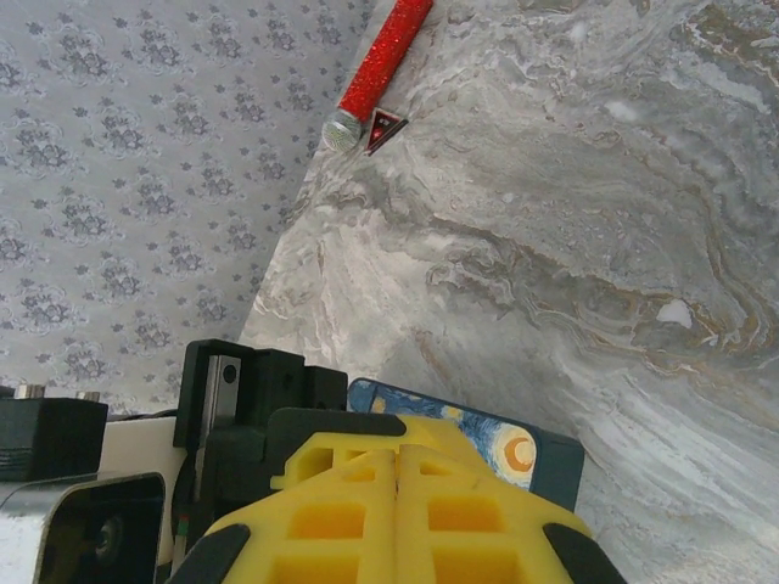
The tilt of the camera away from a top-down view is 46°.
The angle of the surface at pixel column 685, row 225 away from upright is 90°.
